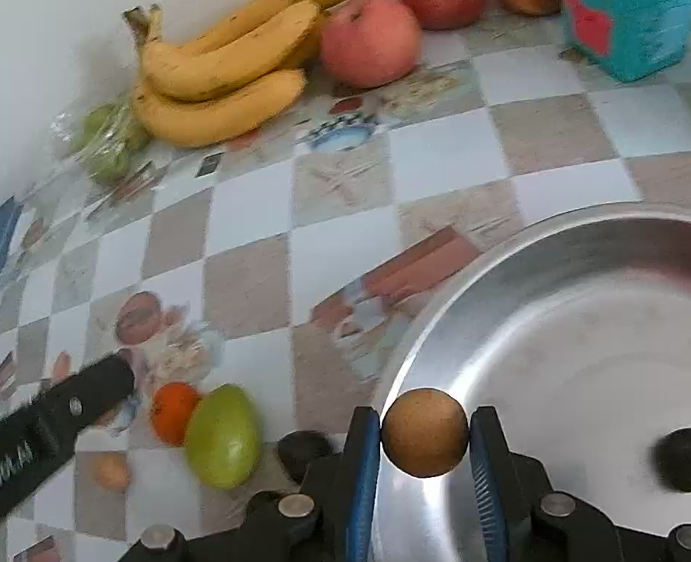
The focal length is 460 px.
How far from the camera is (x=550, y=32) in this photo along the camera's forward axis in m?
0.282

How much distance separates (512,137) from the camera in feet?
0.808

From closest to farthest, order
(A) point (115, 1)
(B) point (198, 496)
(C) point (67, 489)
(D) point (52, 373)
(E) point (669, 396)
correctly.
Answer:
(E) point (669, 396), (B) point (198, 496), (C) point (67, 489), (D) point (52, 373), (A) point (115, 1)

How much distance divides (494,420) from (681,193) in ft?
0.608

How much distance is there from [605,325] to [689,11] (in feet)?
0.713

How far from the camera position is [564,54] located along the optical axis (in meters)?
0.265

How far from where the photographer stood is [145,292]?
1.023ft

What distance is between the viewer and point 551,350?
0.611ft

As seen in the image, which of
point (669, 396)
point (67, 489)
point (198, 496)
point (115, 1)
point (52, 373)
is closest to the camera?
point (669, 396)

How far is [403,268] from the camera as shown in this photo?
0.235m

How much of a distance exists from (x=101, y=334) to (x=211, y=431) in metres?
0.175

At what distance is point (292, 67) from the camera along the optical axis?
0.330 meters

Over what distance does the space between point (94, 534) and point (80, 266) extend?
230mm

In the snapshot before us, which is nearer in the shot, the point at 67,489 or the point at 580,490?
the point at 580,490

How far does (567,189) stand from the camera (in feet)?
0.716

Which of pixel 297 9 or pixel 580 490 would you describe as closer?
pixel 580 490

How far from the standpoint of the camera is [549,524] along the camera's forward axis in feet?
0.213

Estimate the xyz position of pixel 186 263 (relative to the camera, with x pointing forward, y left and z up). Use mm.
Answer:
(303, 112, 13)

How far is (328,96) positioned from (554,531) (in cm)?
33.0

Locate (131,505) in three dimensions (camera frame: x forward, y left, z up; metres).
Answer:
(0.242, 0.144, -0.139)

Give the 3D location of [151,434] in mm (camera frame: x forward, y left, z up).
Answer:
(258, 126, -94)

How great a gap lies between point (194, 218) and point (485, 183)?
0.205 meters
